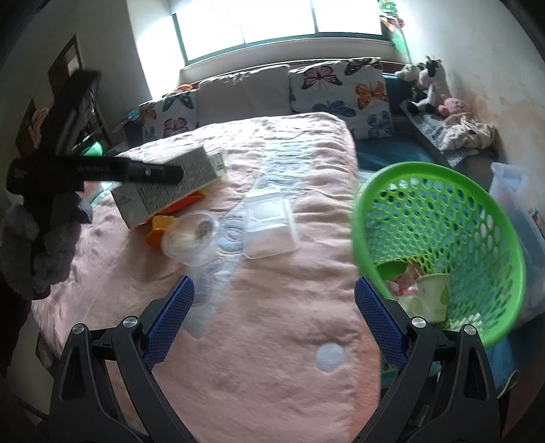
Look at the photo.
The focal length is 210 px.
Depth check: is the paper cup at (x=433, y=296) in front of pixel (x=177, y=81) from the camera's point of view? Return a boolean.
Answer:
True
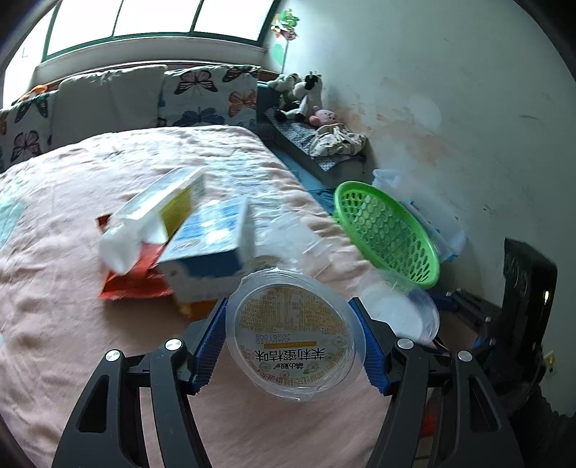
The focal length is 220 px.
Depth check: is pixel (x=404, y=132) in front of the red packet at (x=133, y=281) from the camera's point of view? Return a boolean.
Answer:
False
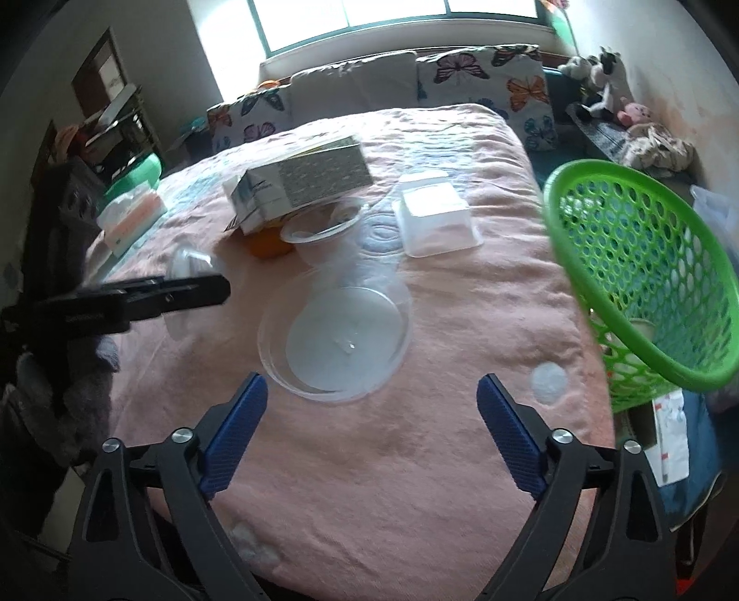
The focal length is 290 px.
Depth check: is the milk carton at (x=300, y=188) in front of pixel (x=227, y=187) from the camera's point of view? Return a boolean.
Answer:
True
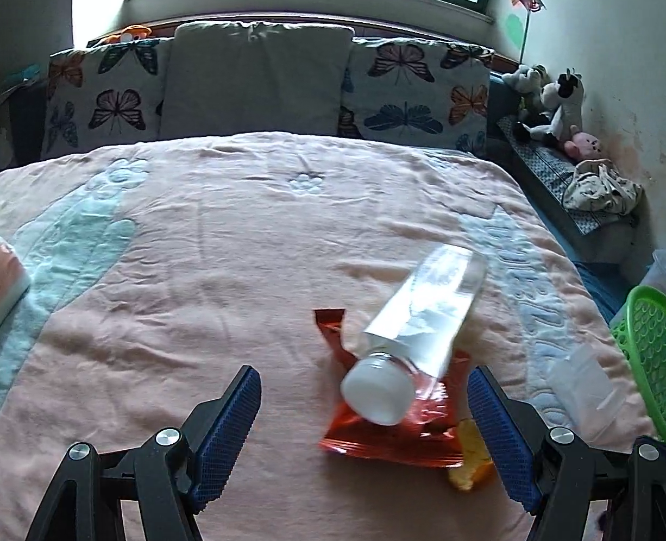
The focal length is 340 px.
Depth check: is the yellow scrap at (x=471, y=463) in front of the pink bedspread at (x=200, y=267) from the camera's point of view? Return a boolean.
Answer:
True
